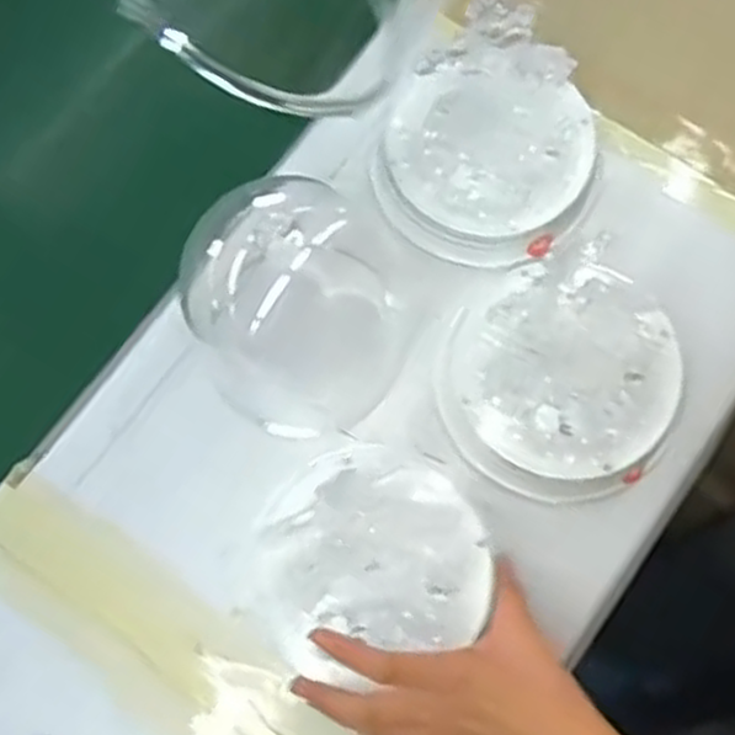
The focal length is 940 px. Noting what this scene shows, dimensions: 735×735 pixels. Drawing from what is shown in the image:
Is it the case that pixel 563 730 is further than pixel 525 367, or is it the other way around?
pixel 525 367

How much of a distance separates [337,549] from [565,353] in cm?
17.9

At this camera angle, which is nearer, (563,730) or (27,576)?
(563,730)

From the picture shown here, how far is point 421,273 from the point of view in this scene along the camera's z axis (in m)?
0.621

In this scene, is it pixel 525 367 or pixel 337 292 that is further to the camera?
pixel 337 292

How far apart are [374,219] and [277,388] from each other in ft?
0.424

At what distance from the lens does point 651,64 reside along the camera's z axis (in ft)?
2.064

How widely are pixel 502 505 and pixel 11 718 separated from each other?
1.038 ft

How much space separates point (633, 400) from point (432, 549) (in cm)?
14.9

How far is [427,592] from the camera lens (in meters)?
0.539

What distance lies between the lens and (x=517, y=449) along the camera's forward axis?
1.853 feet

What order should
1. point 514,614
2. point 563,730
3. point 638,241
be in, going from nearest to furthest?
point 563,730 → point 514,614 → point 638,241

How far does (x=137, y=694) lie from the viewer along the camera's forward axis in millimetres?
556

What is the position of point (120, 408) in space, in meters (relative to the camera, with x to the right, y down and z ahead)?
(-0.158, 0.026, 0.599)

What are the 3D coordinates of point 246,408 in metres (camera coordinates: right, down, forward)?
(-0.077, 0.026, 0.598)

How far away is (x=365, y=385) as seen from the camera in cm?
60.9

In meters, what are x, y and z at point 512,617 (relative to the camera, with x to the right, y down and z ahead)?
(0.080, 0.138, 0.522)

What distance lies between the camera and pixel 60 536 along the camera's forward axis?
1.913 feet

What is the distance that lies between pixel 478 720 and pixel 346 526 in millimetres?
126

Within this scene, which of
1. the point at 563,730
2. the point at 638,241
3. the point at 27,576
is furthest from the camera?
the point at 638,241

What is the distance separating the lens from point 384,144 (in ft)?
2.039

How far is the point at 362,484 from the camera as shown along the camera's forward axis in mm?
548

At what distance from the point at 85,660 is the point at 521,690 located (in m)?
0.259
